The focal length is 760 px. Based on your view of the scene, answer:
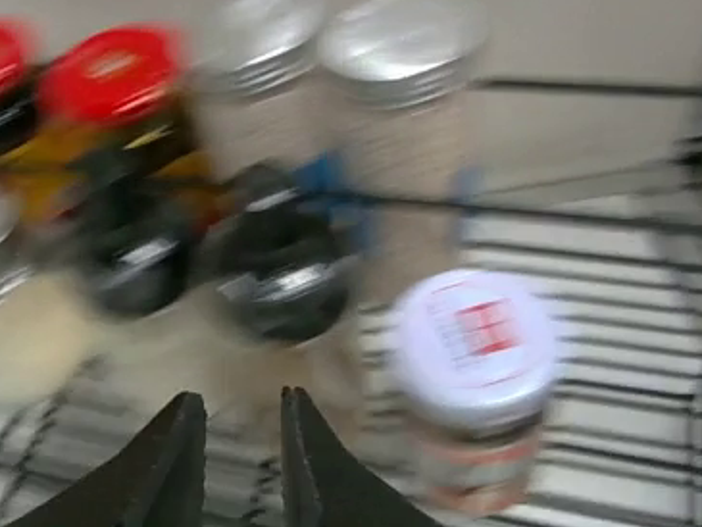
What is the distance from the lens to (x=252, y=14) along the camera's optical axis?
312mm

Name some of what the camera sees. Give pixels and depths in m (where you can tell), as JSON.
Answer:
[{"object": "white labelled lid", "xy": [476, 362], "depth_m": 0.260}, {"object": "rack", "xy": [651, 225]}]

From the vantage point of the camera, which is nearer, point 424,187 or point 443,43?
point 443,43

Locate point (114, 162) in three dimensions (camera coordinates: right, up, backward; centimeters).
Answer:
(-9.3, 4.0, -29.3)

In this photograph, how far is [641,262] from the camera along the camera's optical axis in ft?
1.894

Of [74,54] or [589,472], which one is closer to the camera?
[74,54]

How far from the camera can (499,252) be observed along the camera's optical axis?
60.8cm

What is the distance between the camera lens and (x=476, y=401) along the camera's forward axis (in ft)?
0.838

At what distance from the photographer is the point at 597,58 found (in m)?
0.583

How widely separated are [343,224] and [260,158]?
0.058m

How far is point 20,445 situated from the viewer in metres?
0.529

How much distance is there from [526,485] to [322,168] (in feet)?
0.511

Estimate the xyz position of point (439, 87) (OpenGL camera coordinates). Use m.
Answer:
(0.032, 0.064, -0.287)

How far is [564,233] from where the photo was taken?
0.617m

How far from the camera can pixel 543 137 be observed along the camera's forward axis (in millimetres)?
637

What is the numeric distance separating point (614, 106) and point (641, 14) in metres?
0.082

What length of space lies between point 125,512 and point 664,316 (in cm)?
53.6

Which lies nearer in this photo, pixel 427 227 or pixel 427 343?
pixel 427 343
